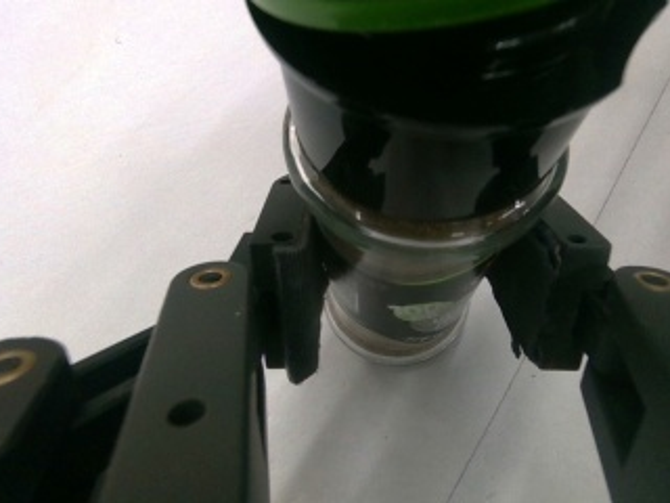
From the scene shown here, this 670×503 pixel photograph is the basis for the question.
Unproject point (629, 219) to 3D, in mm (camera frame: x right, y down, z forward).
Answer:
(98, -11, 142)

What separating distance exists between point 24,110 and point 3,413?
0.591 ft

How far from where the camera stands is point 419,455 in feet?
0.39

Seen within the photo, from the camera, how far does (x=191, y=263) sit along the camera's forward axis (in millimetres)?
147

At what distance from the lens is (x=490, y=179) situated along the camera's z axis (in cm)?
4.4

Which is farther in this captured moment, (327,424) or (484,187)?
(327,424)

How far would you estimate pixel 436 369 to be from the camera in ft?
0.42

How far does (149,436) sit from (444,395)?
10.3 cm

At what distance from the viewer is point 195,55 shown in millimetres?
187

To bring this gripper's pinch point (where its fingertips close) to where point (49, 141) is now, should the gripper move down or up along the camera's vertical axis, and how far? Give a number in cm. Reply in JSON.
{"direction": "up", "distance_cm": 3.5}

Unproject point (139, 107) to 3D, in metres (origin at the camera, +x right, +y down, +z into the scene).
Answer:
(-0.072, -0.054, 0.176)

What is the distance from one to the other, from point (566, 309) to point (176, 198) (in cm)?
13.2

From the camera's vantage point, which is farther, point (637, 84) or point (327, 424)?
point (637, 84)

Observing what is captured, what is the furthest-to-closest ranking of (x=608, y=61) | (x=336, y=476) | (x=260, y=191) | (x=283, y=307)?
(x=260, y=191)
(x=336, y=476)
(x=283, y=307)
(x=608, y=61)

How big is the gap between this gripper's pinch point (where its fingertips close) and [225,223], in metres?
0.07

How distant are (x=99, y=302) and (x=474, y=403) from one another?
0.375ft

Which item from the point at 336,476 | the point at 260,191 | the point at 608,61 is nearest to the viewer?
the point at 608,61

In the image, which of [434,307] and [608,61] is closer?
[608,61]

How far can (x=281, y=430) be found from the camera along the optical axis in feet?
0.41

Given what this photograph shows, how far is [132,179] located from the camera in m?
0.16

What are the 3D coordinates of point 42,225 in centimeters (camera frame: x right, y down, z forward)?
(-9.5, -0.9, 15.7)

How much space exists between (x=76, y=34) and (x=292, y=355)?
19.3 centimetres

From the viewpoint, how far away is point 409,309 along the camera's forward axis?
0.08 metres

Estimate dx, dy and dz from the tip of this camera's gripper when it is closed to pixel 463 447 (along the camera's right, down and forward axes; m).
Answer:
(0.019, 0.057, 0.011)

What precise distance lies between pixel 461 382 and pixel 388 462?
0.03m

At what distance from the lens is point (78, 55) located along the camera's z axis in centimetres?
19.0

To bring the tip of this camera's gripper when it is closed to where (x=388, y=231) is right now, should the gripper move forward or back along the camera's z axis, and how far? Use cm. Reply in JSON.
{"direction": "back", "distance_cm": 5.3}
